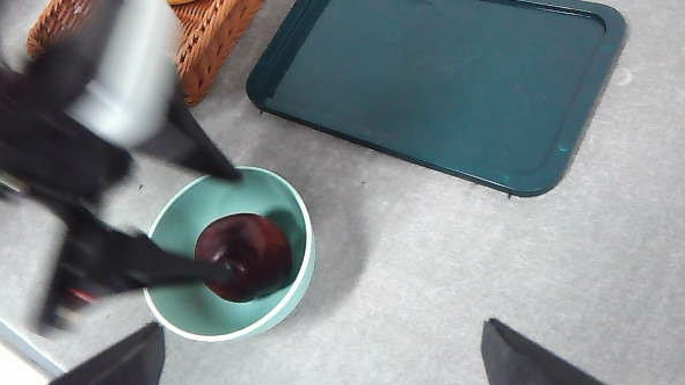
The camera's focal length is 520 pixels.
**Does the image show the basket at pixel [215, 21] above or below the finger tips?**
Above.

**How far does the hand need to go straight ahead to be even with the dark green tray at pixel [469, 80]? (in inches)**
Approximately 11.8 inches.

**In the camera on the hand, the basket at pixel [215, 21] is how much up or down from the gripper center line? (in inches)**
2.5 inches up.

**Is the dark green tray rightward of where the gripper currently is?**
Yes.

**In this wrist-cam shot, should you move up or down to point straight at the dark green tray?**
Up.

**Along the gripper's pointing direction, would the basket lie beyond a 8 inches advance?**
Yes.

